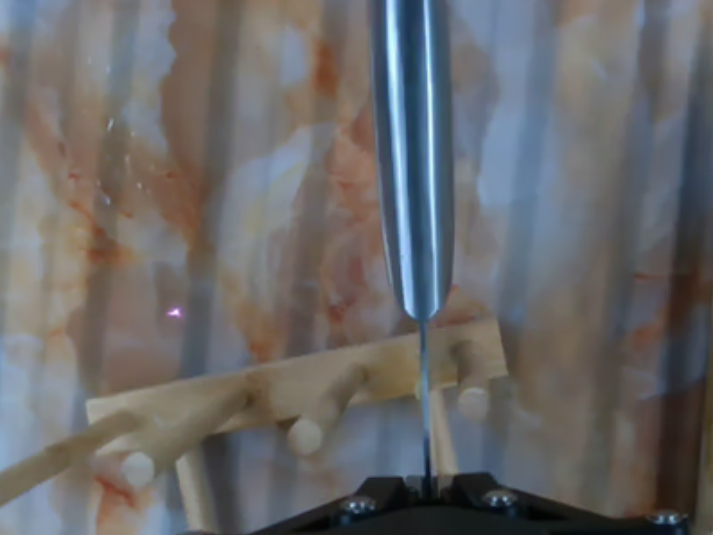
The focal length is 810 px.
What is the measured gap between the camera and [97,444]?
1.063ft

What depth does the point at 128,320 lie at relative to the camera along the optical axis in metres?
0.328

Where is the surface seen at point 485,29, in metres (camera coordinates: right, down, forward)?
(0.049, -0.090, 0.306)

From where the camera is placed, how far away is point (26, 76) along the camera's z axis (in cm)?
33.0

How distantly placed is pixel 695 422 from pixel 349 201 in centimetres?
15.8

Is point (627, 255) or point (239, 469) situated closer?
point (627, 255)

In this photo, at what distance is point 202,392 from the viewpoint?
1.048ft

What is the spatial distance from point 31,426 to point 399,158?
0.237 meters

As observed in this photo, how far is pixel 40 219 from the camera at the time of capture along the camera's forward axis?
33.2 centimetres

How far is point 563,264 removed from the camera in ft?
1.002

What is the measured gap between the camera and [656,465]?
0.994 feet

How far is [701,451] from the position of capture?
0.296 metres

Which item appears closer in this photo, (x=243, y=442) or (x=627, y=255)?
(x=627, y=255)

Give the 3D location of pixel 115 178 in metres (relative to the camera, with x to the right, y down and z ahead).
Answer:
(-0.093, -0.034, 0.327)

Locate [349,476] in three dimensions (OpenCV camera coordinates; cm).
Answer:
(-0.3, 8.2, 31.9)

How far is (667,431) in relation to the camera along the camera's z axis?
302 millimetres

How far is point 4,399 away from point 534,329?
21.0 centimetres

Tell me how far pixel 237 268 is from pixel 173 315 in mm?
31

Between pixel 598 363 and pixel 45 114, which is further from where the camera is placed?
pixel 45 114

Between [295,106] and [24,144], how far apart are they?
0.351 feet

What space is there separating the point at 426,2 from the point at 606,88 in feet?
0.544
